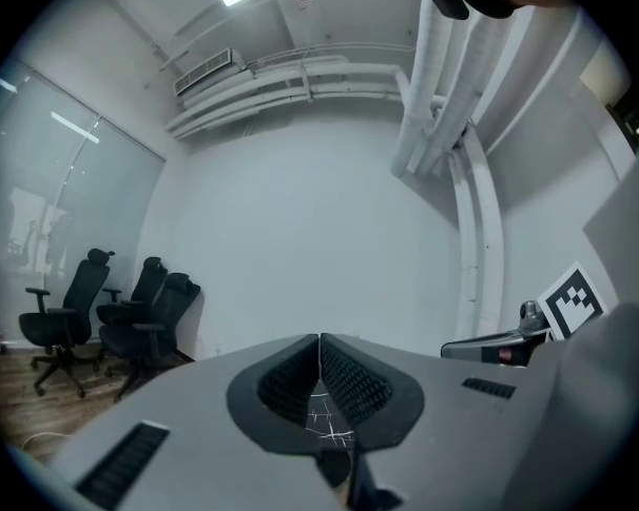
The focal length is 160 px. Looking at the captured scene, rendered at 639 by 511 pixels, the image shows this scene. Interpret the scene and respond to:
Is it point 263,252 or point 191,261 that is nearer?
point 263,252

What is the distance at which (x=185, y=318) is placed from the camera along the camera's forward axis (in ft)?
4.622

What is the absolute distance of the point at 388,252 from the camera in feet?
3.822

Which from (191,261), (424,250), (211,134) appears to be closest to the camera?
(424,250)

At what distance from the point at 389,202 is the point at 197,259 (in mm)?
1967

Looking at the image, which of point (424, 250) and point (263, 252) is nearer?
point (424, 250)

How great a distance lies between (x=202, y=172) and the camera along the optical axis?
1722 mm

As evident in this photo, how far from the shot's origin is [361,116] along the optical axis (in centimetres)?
143.9

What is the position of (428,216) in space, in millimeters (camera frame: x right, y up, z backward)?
(898, 325, -1151)

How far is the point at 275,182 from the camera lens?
4.761 feet

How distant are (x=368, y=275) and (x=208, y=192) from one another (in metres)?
1.982

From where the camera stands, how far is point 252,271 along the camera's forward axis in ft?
4.386

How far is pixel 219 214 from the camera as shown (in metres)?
1.520

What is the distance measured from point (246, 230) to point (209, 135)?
2041mm

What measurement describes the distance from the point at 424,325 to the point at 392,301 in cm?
32.0

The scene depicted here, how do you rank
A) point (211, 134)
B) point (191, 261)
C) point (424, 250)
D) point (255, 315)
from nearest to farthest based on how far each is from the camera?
point (424, 250), point (255, 315), point (191, 261), point (211, 134)

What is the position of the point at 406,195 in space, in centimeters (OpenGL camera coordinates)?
(73.4, 51.2, -121.1)

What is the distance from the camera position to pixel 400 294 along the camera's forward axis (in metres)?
1.099

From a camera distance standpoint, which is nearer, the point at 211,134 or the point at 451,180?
the point at 451,180

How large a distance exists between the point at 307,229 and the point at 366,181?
2.171 ft

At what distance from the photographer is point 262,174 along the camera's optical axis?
1.503 meters

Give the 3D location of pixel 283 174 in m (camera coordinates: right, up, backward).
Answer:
(-0.356, 0.798, -1.453)

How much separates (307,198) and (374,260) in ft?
2.547
